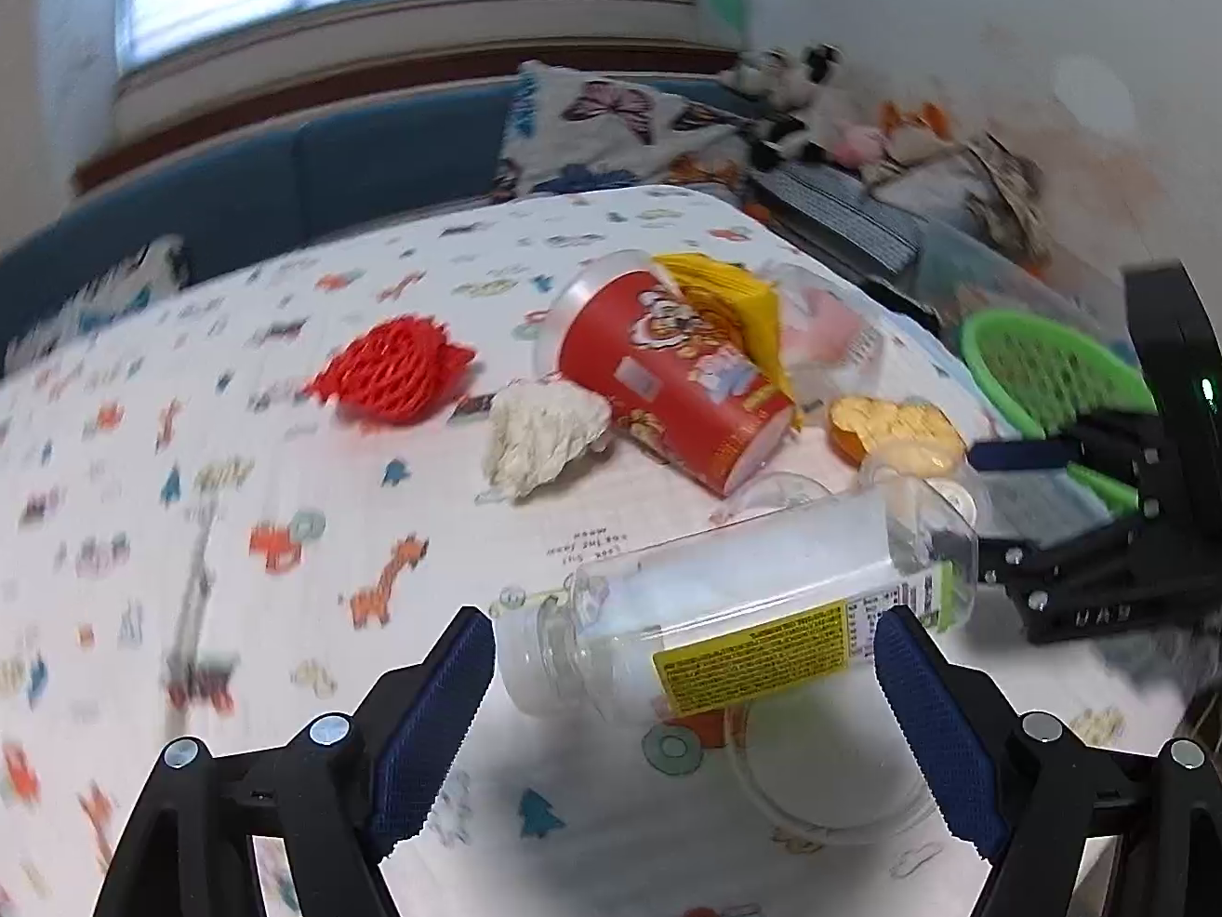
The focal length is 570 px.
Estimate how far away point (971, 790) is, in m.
0.066
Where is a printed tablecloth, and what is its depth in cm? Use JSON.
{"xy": [216, 575], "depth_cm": 21.1}
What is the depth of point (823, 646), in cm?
17.0
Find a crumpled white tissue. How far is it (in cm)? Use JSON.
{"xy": [543, 433], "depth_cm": 24.7}
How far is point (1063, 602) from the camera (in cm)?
15.7
